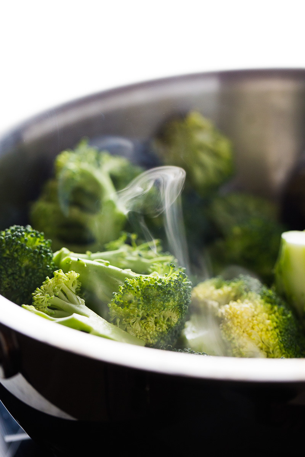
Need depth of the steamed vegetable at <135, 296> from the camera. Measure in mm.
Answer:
301 millimeters
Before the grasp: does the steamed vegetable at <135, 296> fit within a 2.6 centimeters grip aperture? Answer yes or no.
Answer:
No
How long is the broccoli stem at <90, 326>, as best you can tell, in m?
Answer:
0.063 meters
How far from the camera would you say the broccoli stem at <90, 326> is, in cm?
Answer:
28.6 centimeters
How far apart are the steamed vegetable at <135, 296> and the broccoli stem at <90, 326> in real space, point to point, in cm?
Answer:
2.9 centimeters
